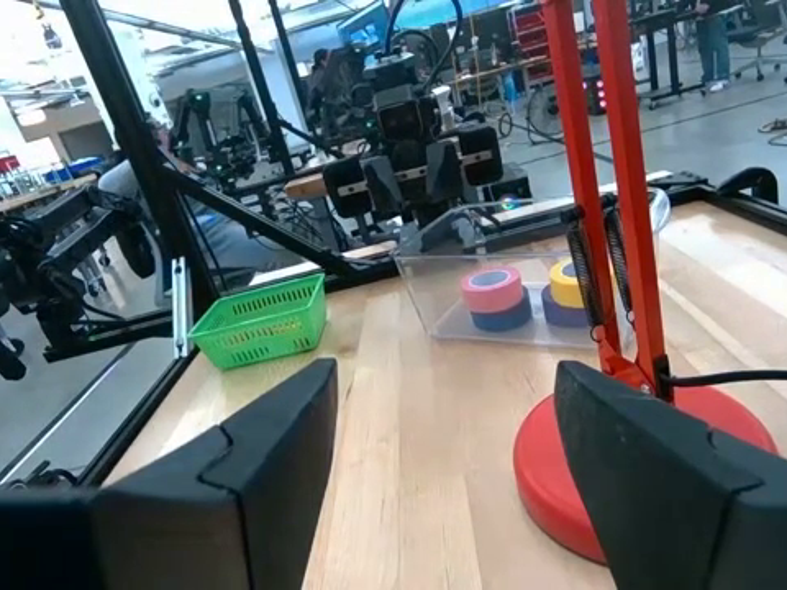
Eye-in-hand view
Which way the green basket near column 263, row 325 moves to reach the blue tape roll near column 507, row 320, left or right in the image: right.
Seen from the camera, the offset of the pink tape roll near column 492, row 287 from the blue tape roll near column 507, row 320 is 0.6 inches left, 1.2 inches up and 0.5 inches back.
